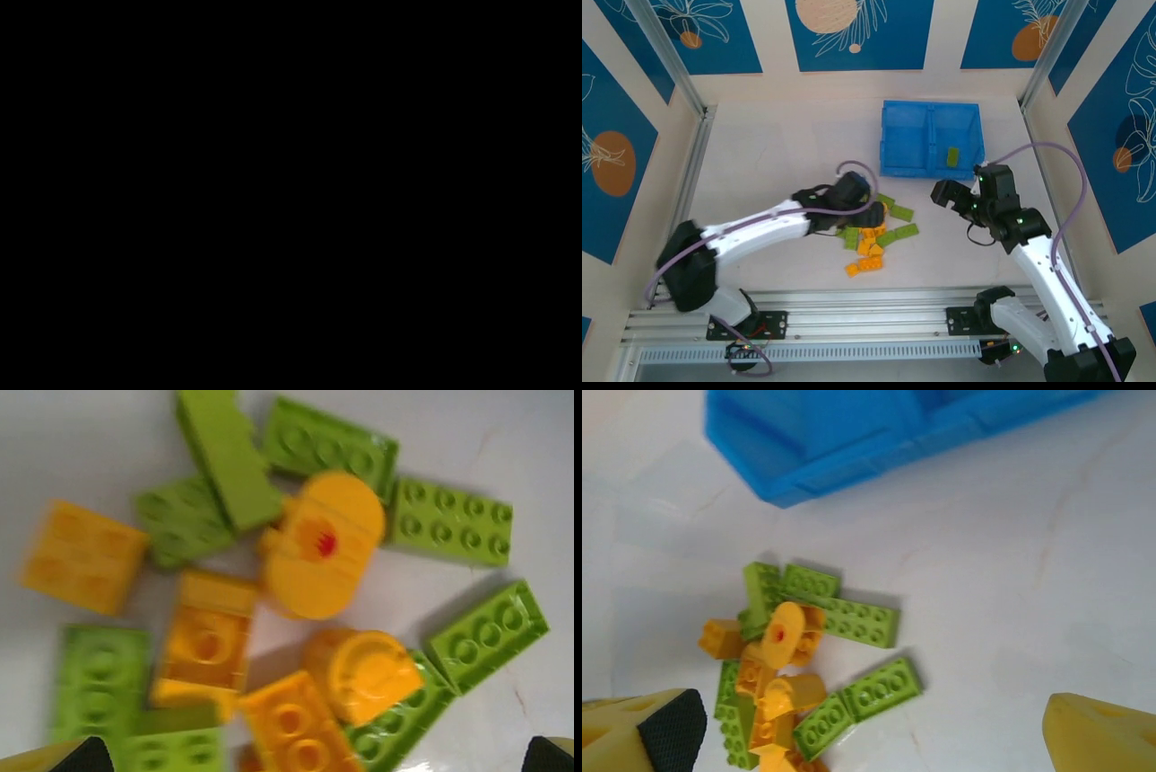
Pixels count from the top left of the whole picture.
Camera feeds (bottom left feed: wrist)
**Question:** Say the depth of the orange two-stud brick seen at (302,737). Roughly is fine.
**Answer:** approximately 185 mm

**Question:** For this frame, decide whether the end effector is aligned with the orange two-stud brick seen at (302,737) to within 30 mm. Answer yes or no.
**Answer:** no

